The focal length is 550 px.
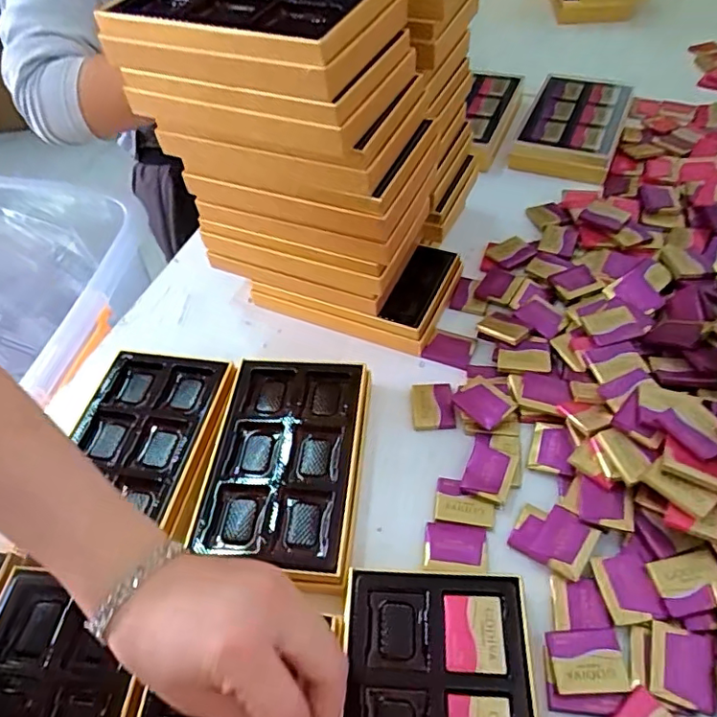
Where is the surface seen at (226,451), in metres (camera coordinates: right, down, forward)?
(-0.095, 0.067, 0.398)

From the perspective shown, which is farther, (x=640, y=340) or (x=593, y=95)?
(x=593, y=95)

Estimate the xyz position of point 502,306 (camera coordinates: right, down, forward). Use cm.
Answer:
(12.7, -4.6, 48.7)

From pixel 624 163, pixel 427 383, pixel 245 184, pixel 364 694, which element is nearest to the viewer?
pixel 364 694

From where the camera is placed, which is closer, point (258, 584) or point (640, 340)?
point (258, 584)

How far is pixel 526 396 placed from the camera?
419 millimetres

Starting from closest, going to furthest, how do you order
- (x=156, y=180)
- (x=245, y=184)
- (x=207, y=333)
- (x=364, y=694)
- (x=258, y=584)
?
(x=258, y=584)
(x=364, y=694)
(x=245, y=184)
(x=207, y=333)
(x=156, y=180)

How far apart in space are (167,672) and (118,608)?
36mm

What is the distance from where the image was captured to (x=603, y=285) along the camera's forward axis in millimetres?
478

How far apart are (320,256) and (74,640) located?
0.301 m

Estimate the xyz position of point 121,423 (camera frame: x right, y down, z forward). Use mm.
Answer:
(-180, 49, 418)

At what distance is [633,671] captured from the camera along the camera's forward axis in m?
0.306

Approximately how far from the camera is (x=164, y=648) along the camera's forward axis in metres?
0.242

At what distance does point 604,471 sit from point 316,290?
26.0cm

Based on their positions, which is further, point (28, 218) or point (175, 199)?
point (175, 199)

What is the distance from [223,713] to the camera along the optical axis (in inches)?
9.76

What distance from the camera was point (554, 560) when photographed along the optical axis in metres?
0.342

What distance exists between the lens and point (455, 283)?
0.509 metres

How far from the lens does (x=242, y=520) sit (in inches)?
14.32

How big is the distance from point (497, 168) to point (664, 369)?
0.328 meters

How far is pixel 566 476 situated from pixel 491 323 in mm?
148

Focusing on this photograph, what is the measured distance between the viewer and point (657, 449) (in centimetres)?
36.0

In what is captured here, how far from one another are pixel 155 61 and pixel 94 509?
0.271 m
